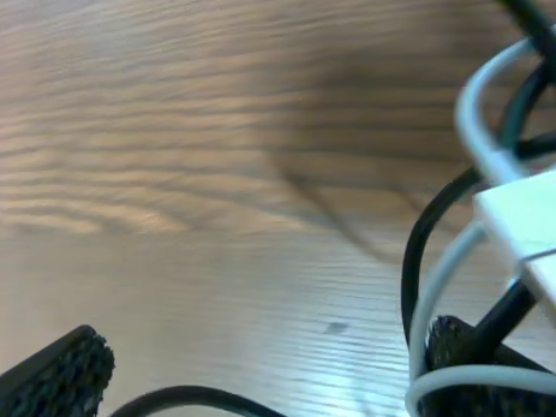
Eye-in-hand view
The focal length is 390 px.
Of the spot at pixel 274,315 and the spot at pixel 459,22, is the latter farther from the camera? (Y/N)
N.

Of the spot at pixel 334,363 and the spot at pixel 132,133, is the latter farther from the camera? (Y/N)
Y.

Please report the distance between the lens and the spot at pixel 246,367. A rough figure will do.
20 cm.

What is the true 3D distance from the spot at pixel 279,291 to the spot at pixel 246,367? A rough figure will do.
4 cm.

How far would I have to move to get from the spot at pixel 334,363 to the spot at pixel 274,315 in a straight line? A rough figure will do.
4 cm.

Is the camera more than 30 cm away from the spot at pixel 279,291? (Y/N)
N.

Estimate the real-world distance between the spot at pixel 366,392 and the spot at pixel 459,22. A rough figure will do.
17 cm.

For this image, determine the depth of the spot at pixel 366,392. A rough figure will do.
18 cm.

